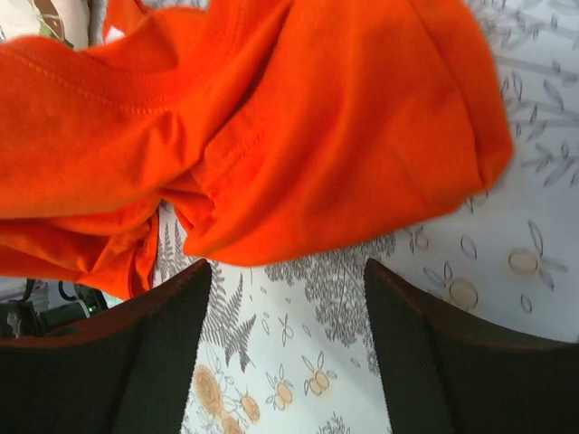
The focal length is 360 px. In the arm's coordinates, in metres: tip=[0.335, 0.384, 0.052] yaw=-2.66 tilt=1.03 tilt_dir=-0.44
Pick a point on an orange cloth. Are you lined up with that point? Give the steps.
Orange cloth: at (300, 127)
Going straight down, the gripper lands at: (338, 254)
Error right in the image ≈ -0.001 m
Error up in the image ≈ 0.058 m
Image right, in the arm's axes = (cos(yaw), sin(yaw)) = (cos(-2.66), sin(-2.66)) = (-0.886, -0.463)
Image up, in the arm's axes = (-sin(yaw), cos(yaw)) = (0.463, -0.886)
Move = error right × image right + error up × image up = -0.001 × (-0.886, -0.463) + 0.058 × (0.463, -0.886) = (0.028, -0.051) m
New position = tip + move = (0.335, 0.384) + (0.028, -0.051) = (0.363, 0.333) m
Length of the move = √(0.028² + (-0.051)²) = 0.058 m
Lined up (within 0.02 m)? 0.058 ≥ 0.02, so no
